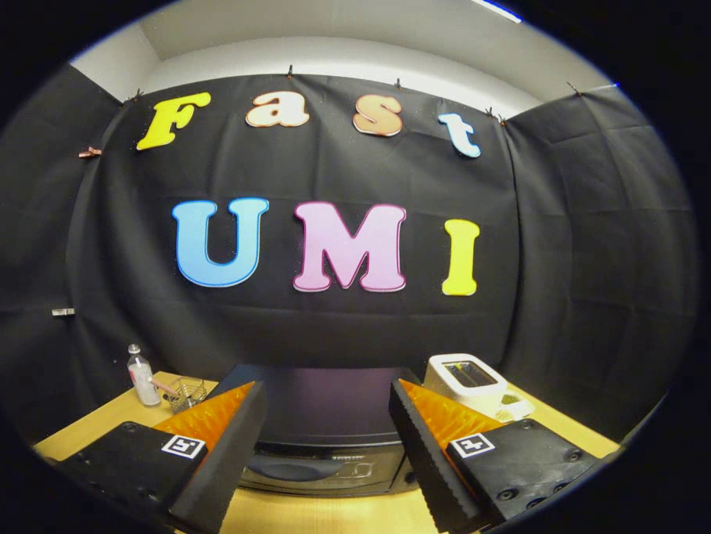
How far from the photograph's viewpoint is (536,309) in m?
0.904

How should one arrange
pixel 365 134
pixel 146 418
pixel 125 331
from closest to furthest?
pixel 146 418 → pixel 125 331 → pixel 365 134

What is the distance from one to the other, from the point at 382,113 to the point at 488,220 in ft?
2.143

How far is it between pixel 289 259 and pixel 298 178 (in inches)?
12.30

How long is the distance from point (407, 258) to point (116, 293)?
1.029 meters

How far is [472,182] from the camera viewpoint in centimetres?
93.7

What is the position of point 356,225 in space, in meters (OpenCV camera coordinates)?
(0.004, -0.155, 0.819)

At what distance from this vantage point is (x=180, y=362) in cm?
64.2

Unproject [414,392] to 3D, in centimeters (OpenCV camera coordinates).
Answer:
(3.5, 7.8, 12.2)

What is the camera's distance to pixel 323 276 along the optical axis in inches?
30.68

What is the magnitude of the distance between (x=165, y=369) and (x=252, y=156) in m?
0.904

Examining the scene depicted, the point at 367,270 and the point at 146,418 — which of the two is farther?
the point at 367,270

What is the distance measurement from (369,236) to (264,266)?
34.9cm

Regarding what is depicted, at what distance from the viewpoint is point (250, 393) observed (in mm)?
114

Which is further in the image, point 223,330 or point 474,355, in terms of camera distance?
point 474,355

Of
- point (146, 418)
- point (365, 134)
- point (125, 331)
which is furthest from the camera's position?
point (365, 134)

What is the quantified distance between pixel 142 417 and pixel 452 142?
1.500m

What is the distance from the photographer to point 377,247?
0.830 meters

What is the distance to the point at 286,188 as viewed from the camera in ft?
2.541

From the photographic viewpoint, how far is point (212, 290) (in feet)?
2.267

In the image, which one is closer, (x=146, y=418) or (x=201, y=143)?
(x=146, y=418)

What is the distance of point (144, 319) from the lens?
61.0cm

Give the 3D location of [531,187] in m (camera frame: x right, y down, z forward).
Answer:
(0.842, -0.436, 0.944)
